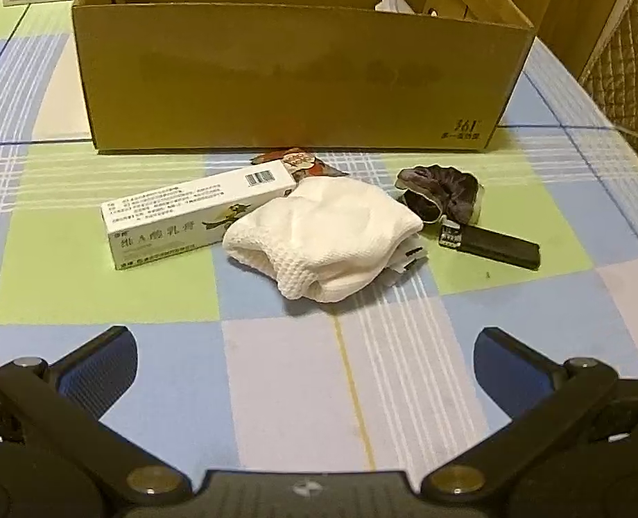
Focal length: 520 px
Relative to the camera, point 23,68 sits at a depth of 42.9 centimeters.
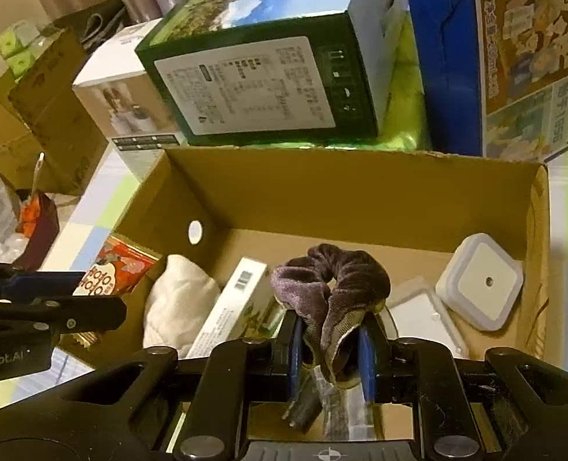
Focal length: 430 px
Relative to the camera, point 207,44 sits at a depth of 33.2 centimeters.
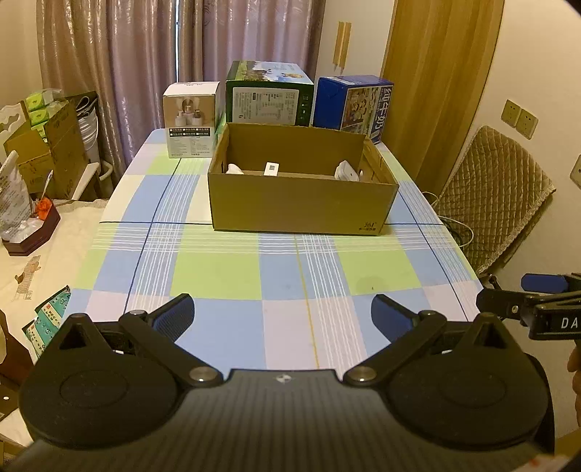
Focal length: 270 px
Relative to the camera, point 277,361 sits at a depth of 34.4 centimeters.
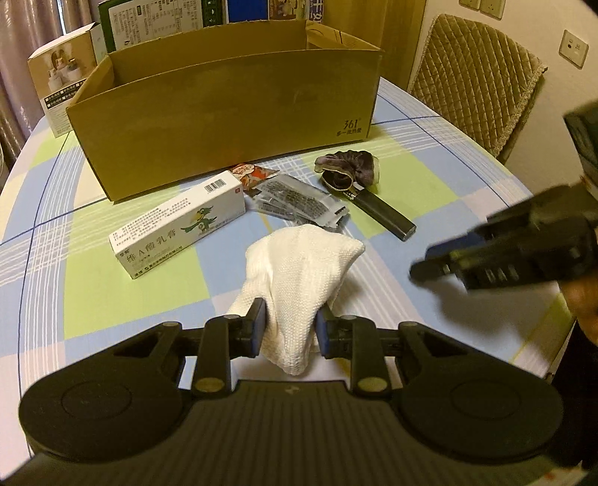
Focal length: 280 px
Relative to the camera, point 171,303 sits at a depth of 20.9 centimeters.
